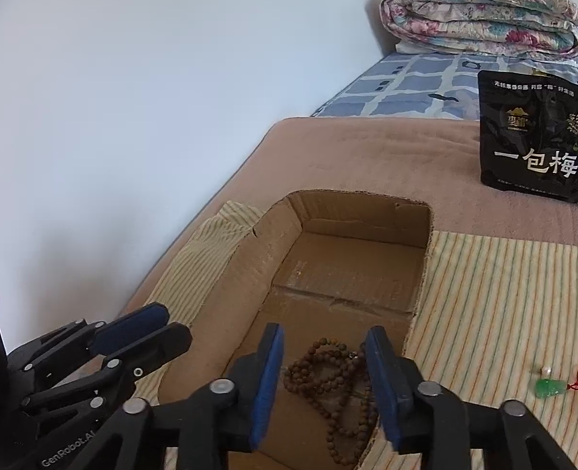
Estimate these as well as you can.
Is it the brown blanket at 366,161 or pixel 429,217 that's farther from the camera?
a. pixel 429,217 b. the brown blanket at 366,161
b
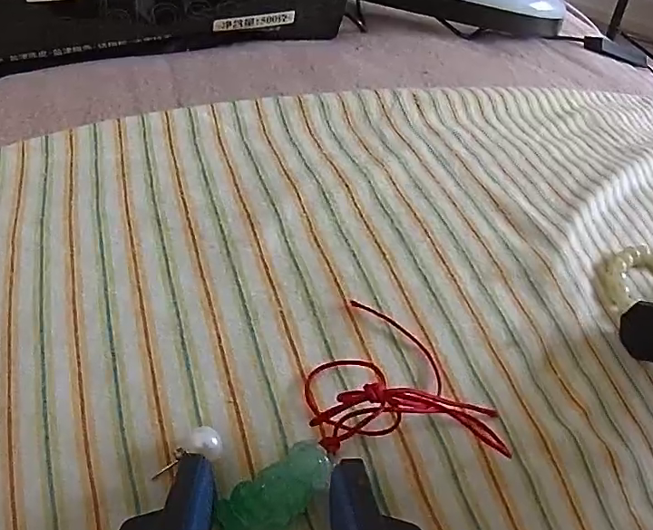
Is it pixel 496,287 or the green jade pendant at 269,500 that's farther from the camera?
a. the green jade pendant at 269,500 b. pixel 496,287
b
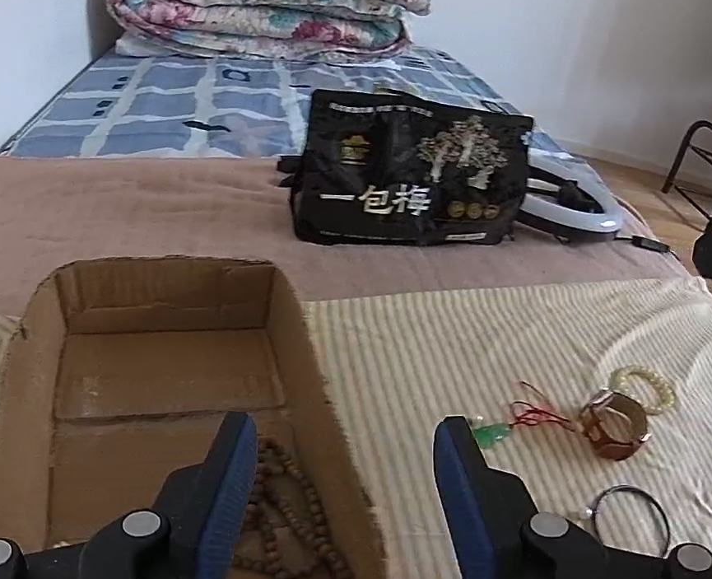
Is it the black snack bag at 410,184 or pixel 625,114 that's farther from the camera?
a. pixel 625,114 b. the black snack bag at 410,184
a
